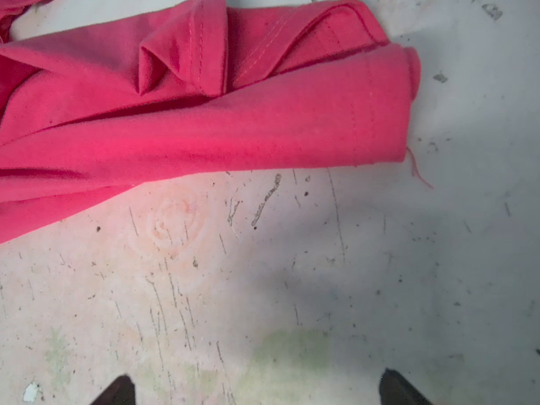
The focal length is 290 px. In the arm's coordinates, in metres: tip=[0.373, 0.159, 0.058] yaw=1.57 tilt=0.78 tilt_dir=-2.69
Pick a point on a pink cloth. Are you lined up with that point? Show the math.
Pink cloth: at (16, 131)
Going straight down, the gripper lands at: (288, 356)
Offset right in the picture ≈ -0.154 m
Offset up in the picture ≈ 0.115 m
Picture right, in the arm's axes = (cos(yaw), sin(yaw)) = (cos(1.57), sin(1.57)) = (0.001, 1.000)
Picture up, in the arm's axes = (-sin(yaw), cos(yaw)) = (-1.000, 0.001)
Move = offset right × picture right + offset up × picture up = -0.154 × (0.001, 1.000) + 0.115 × (-1.000, 0.001) = (-0.115, -0.154) m
Target = tip + move = (0.373, 0.159) + (-0.115, -0.154) = (0.258, 0.005) m
Length of the move = √((-0.115)² + (-0.154)²) = 0.192 m
Lined up (within 0.02 m)? 0.192 ≥ 0.02, so no
